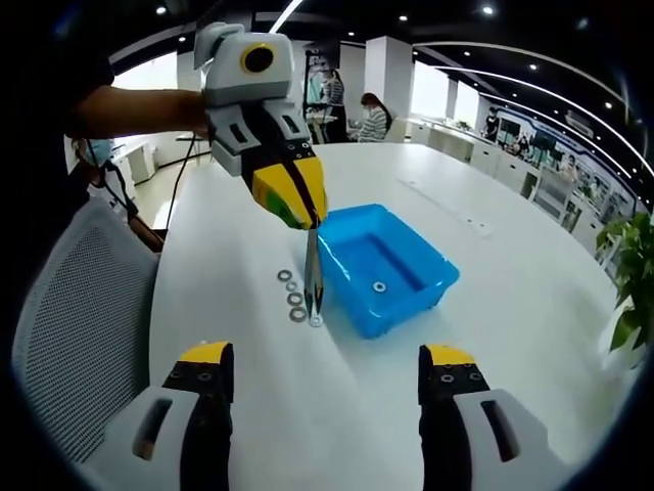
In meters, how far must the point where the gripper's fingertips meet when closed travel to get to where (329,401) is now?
0.074

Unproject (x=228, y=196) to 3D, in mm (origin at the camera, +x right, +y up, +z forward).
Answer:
(-227, 121, 445)

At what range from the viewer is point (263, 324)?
8.36 inches

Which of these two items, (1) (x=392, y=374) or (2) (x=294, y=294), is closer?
(1) (x=392, y=374)

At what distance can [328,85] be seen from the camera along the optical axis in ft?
5.306

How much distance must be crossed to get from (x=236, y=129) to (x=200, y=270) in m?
0.211

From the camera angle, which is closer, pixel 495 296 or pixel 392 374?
pixel 392 374

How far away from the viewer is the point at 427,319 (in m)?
0.221

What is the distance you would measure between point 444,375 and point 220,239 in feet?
1.131

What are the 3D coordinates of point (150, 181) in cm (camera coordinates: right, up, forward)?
(-313.8, 121.3, 272.1)

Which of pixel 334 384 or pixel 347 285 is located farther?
pixel 347 285

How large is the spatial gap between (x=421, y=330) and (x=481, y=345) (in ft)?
0.271

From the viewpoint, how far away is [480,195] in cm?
53.9

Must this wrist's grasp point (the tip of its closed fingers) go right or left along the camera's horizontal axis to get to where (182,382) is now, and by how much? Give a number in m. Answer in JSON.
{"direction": "left", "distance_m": 0.086}

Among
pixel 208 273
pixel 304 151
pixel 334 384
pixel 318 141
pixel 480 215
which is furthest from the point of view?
pixel 318 141

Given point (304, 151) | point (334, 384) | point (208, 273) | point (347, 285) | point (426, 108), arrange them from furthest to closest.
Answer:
point (426, 108) > point (208, 273) > point (347, 285) > point (334, 384) > point (304, 151)

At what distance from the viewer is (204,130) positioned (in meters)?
0.176

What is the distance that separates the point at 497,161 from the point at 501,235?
2.240 metres

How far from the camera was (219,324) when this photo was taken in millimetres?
206

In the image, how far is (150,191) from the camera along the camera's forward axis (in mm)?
2348

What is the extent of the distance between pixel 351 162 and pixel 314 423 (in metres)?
0.676

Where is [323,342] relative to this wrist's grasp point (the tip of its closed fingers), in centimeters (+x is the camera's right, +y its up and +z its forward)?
(-0.9, -2.9, 7.6)

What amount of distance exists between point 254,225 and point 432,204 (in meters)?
0.386

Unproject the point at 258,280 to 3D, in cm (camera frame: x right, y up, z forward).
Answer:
(-8.8, -3.9, 26.1)

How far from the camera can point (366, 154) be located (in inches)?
29.40

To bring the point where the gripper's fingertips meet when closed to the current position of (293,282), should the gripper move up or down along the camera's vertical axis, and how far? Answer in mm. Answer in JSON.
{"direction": "up", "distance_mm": 22}

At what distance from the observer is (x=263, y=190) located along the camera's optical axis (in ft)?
0.424
